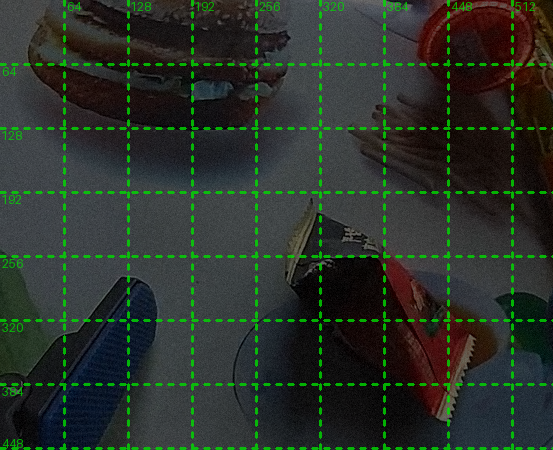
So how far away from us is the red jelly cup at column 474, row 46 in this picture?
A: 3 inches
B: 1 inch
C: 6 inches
C
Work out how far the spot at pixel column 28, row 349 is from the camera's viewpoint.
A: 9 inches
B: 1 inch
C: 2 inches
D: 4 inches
D
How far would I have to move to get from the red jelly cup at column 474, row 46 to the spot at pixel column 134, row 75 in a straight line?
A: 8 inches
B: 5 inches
B
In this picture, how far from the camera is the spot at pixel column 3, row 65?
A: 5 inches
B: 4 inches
A
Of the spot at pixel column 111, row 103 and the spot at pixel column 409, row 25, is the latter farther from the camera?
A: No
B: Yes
B
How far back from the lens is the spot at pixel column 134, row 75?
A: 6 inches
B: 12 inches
A
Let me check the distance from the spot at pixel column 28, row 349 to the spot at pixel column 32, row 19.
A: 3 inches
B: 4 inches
B
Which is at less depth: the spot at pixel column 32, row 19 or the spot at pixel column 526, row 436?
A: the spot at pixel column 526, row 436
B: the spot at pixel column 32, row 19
A
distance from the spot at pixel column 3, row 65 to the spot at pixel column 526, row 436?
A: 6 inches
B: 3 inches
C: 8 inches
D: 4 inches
C
